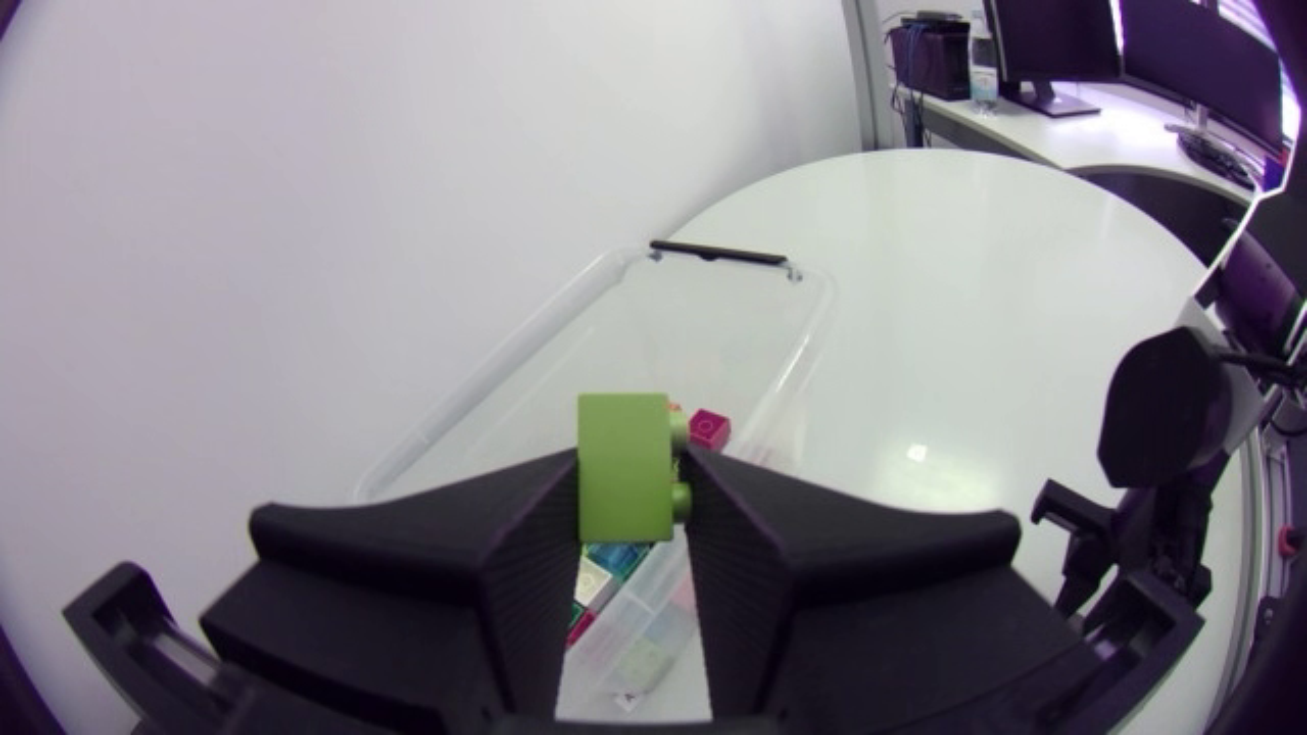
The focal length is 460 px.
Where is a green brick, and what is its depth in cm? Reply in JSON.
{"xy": [623, 466], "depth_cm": 9.2}
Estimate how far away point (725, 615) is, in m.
0.06
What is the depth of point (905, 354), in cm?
40.9
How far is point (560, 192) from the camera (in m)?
0.59
